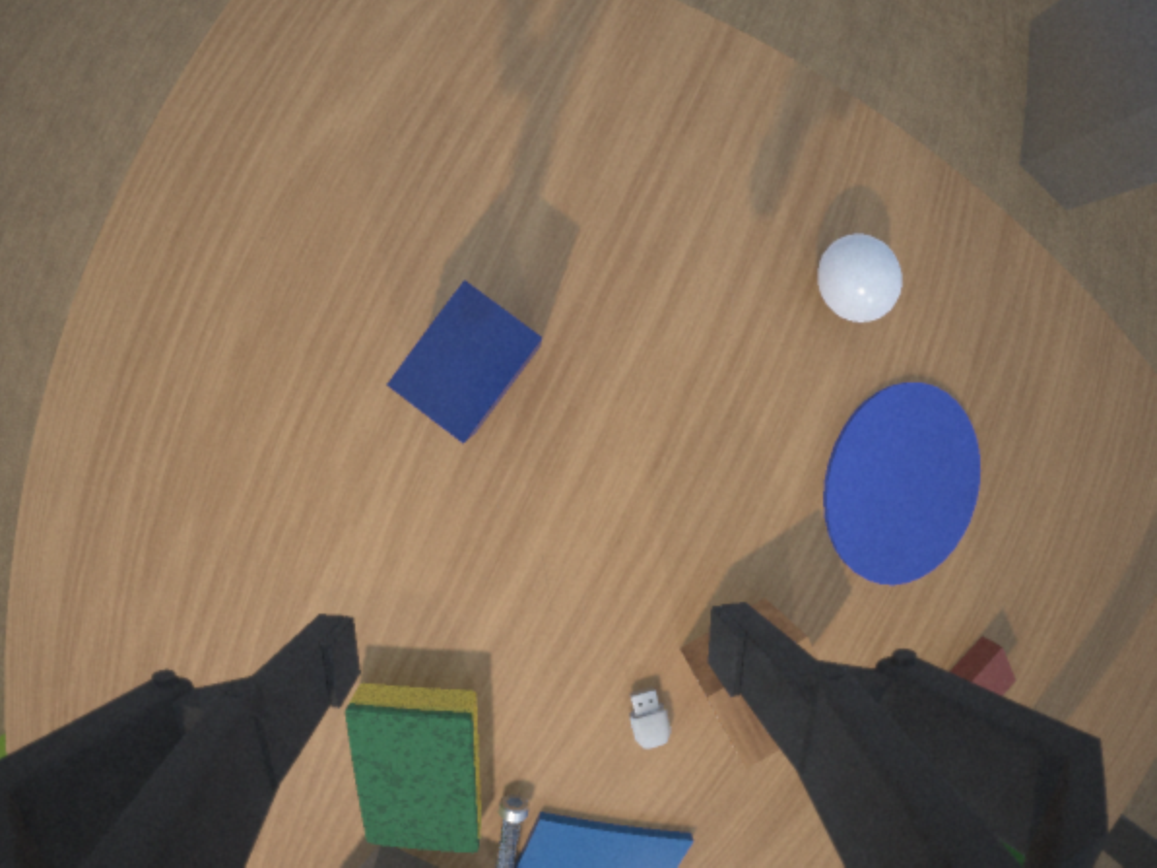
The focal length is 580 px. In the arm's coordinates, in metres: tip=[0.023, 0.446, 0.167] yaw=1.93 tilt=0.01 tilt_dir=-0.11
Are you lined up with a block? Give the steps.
Block: at (464, 362)
Where the gripper would land: (531, 518)
Gap right in the picture ≈ -0.022 m
Gap up in the picture ≈ 0.067 m
Picture right, in the arm's axes = (cos(yaw), sin(yaw)) = (cos(1.93), sin(1.93)) = (-0.352, 0.936)
Picture up, in the arm's axes = (-sin(yaw), cos(yaw)) = (-0.936, -0.352)
Move = gap right × picture right + gap up × picture up = -0.022 × (-0.352, 0.936) + 0.067 × (-0.936, -0.352) = (-0.055, -0.044) m
Goal = tip + move = (0.023, 0.446) + (-0.055, -0.044) = (-0.032, 0.402) m
Distance to move = √((-0.055)² + (-0.044)²) = 0.070 m
Lined up (within 0.02 m)? 0.070 ≥ 0.02, so no
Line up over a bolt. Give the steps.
Bolt: at (509, 830)
Where the gripper would land: (531, 518)
Gap right in the picture ≈ -0.017 m
Gap up in the picture ≈ -0.170 m
Picture right, in the arm's axes = (cos(yaw), sin(yaw)) = (cos(1.93), sin(1.93)) = (-0.352, 0.936)
Picture up, in the arm's axes = (-sin(yaw), cos(yaw)) = (-0.936, -0.352)
Move = gap right × picture right + gap up × picture up = -0.017 × (-0.352, 0.936) + (-0.170) × (-0.936, -0.352) = (0.165, 0.044) m
Goal = tip + move = (0.023, 0.446) + (0.165, 0.044) = (0.188, 0.490) m
Distance to move = √(0.165² + 0.044²) = 0.171 m
Lined up to begin with (within 0.02 m)? 0.171 ≥ 0.02, so no
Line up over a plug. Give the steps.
Plug: at (649, 719)
Where the gripper would land: (531, 518)
Gap right in the picture ≈ 0.053 m
Gap up in the picture ≈ -0.101 m
Picture right, in the arm's axes = (cos(yaw), sin(yaw)) = (cos(1.93), sin(1.93)) = (-0.352, 0.936)
Picture up, in the arm's axes = (-sin(yaw), cos(yaw)) = (-0.936, -0.352)
Move = gap right × picture right + gap up × picture up = 0.053 × (-0.352, 0.936) + (-0.101) × (-0.936, -0.352) = (0.076, 0.085) m
Goal = tip + move = (0.023, 0.446) + (0.076, 0.085) = (0.099, 0.531) m
Distance to move = √(0.076² + 0.085²) = 0.114 m
Lined up to begin with (within 0.02 m)? 0.114 ≥ 0.02, so no
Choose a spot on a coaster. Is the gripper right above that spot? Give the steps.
Coaster: at (901, 482)
Where the gripper would land: (531, 518)
Gap right in the picture ≈ 0.184 m
Gap up in the picture ≈ 0.006 m
Picture right, in the arm's axes = (cos(yaw), sin(yaw)) = (cos(1.93), sin(1.93)) = (-0.352, 0.936)
Picture up, in the arm's axes = (-sin(yaw), cos(yaw)) = (-0.936, -0.352)
Move = gap right × picture right + gap up × picture up = 0.184 × (-0.352, 0.936) + 0.006 × (-0.936, -0.352) = (-0.070, 0.170) m
Goal = tip + move = (0.023, 0.446) + (-0.070, 0.170) = (-0.047, 0.616) m
Distance to move = √((-0.070)² + 0.170²) = 0.184 m
Lined up (within 0.02 m)? 0.184 ≥ 0.02, so no
